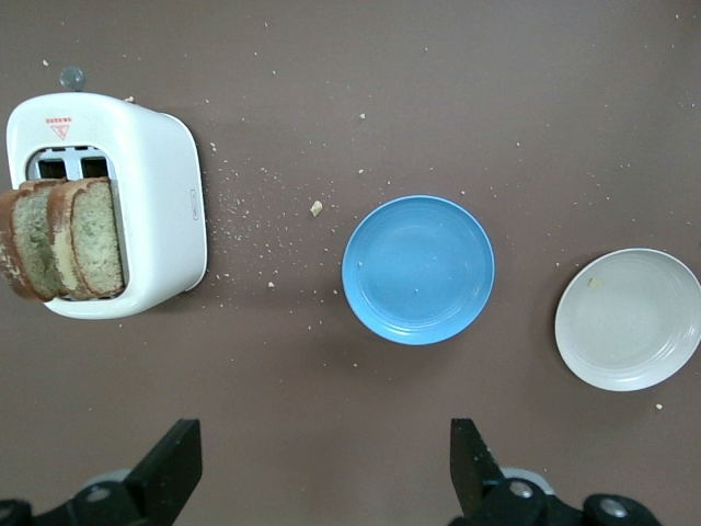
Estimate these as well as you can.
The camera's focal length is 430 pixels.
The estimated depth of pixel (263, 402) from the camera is 61.4 cm.
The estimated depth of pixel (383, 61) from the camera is 53.0 cm.
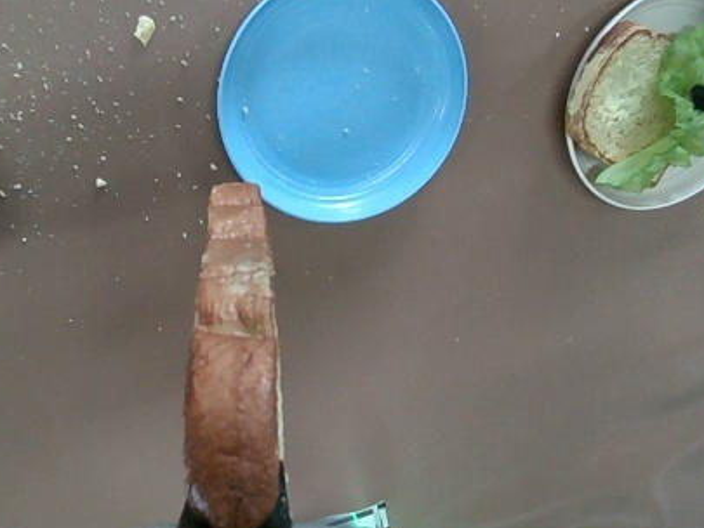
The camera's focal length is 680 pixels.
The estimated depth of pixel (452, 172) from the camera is 59.3 cm.
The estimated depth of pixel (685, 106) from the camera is 58.1 cm.
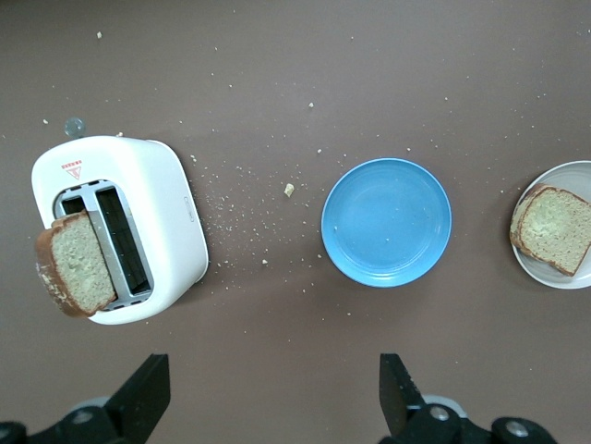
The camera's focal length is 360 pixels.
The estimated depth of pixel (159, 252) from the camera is 41.5 cm.
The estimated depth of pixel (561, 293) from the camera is 58.1 cm.
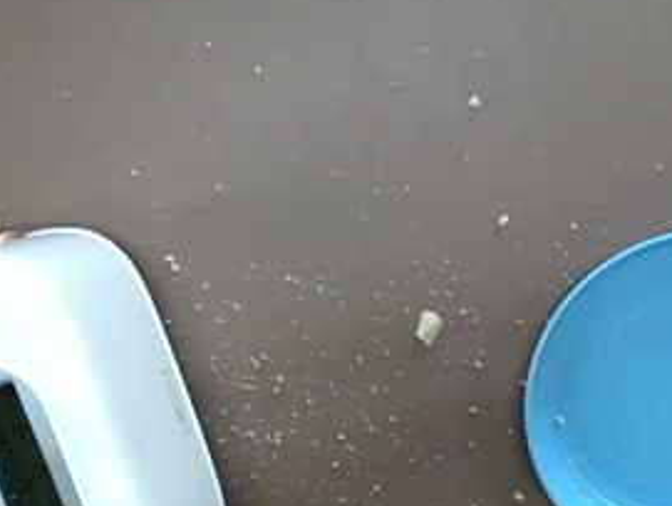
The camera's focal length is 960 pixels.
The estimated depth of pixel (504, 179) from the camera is 55.9 cm.
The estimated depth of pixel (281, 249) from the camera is 56.6 cm.
